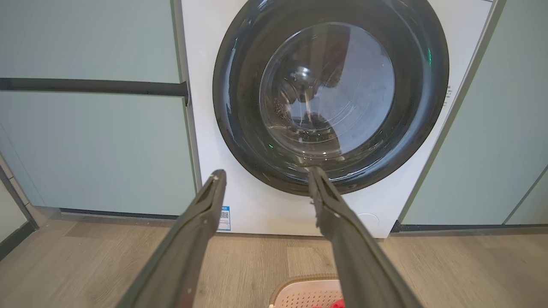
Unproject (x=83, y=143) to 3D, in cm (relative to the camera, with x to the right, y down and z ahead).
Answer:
(-49.6, -1.1, 53.1)

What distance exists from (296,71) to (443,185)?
1.869 feet

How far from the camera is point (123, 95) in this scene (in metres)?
0.467

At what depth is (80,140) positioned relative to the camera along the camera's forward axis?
525mm

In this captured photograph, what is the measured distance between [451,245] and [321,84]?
0.777m

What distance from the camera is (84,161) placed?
22.04 inches

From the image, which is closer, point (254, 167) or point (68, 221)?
point (254, 167)

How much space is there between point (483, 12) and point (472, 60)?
0.315ft

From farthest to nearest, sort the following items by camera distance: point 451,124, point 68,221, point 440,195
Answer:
point 68,221 → point 440,195 → point 451,124

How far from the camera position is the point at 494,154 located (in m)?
0.572

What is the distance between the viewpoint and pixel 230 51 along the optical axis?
39.4 cm

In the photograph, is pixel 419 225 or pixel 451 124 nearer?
pixel 451 124

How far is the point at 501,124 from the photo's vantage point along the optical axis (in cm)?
52.6

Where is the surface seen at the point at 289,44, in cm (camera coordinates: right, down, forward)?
(3.2, -20.9, 41.9)

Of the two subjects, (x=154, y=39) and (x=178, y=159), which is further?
(x=178, y=159)

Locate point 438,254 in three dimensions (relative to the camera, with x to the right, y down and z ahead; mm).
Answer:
(571, 368, 699)

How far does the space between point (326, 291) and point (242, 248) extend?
0.296m

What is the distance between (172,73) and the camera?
0.445 meters

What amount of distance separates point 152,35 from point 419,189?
2.612 feet

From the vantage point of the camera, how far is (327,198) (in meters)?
0.082

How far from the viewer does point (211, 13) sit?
387 millimetres

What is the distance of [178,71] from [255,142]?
0.227 m

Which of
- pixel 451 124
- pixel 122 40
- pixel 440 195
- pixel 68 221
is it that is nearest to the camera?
pixel 122 40
